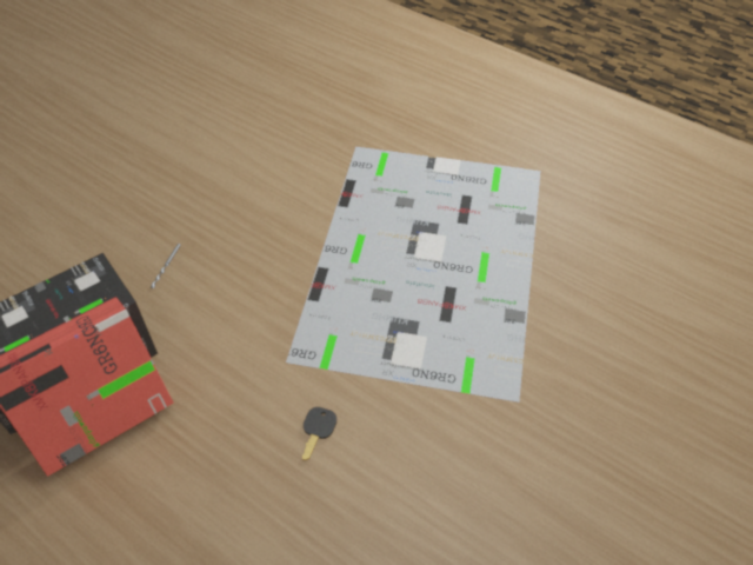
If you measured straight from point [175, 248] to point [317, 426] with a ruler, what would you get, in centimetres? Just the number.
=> 25.2
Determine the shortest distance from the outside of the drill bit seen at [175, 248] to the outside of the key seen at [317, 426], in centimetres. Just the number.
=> 20.9
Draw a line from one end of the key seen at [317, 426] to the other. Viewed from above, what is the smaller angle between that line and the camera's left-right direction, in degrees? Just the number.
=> 71
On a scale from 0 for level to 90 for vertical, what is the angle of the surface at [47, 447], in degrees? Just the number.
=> 66
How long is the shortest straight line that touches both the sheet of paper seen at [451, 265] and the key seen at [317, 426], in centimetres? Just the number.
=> 4.0
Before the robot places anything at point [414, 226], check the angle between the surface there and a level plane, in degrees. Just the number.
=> 0
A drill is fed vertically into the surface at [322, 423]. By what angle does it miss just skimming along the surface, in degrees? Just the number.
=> 90
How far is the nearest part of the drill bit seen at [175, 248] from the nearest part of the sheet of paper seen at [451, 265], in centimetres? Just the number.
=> 14.3
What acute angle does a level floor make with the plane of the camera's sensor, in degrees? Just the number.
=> 39
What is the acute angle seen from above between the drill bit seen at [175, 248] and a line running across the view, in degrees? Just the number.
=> 73
